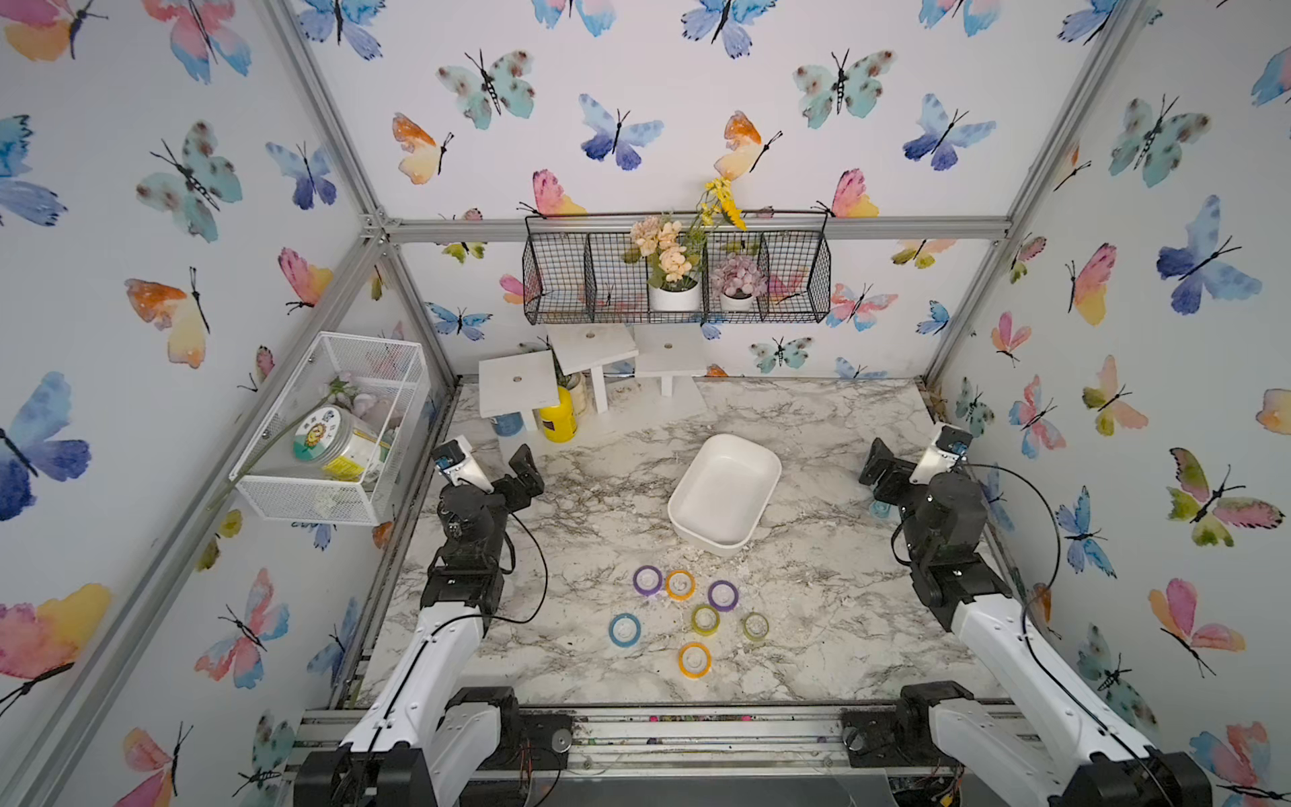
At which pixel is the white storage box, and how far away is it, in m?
(722, 500), 1.024 m
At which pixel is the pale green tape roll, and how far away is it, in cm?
(756, 625), 86.4 cm
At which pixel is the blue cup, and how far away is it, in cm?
(510, 424), 107.7 cm
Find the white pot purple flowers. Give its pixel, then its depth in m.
(739, 279), 0.889 m
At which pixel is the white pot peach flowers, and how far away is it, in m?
(671, 251), 0.822 m
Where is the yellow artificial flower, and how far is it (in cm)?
(723, 201), 82.8 cm
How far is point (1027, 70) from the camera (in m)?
0.782
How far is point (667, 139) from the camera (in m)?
0.863
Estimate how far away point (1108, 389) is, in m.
0.767
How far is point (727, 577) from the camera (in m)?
0.922
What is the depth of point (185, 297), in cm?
61.8
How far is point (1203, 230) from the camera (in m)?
0.626
